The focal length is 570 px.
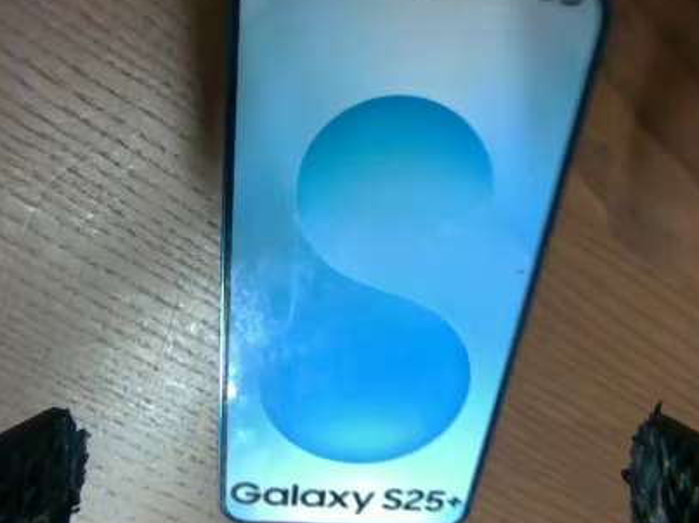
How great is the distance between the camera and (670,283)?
0.150m

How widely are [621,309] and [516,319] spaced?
1.37 inches

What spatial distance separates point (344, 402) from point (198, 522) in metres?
0.070

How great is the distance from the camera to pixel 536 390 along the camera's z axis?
0.163m

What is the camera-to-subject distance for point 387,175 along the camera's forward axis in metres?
0.122

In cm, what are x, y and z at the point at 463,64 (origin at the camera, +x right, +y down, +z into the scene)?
(2.3, -4.0, 11.2)

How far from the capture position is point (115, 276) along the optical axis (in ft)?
0.454

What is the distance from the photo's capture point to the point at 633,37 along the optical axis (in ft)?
0.394

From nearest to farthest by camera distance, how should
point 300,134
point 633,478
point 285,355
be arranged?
point 633,478 < point 300,134 < point 285,355

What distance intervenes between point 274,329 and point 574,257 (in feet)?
0.258

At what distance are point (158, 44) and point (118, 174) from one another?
30 mm

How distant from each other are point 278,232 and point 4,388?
0.089 m

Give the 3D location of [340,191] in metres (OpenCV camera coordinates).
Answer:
(-0.002, -0.015, 0.123)

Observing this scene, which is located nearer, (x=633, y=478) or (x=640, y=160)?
(x=633, y=478)

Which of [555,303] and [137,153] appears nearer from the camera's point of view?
[137,153]

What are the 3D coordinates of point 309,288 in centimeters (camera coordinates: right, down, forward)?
(-0.9, 0.6, 13.3)

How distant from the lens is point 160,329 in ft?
0.479

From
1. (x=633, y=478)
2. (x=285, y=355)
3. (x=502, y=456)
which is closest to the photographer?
(x=633, y=478)

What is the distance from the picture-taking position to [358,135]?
11.7 cm

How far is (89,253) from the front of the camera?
135mm

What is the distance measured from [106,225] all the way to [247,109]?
46 mm

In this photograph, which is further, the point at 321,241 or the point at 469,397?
the point at 469,397

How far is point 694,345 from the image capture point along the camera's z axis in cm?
16.0
